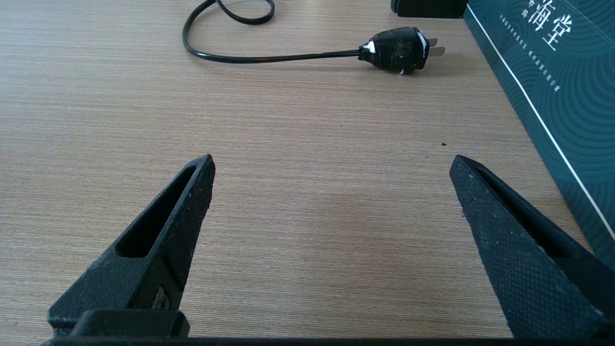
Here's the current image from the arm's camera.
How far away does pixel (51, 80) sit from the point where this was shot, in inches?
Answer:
8.6
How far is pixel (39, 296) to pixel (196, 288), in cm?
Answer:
6.1
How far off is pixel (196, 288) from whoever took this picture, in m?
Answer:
0.124
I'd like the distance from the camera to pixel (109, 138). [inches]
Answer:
7.1
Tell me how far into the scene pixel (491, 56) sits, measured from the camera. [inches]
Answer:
9.0
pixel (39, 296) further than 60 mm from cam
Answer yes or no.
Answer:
Yes
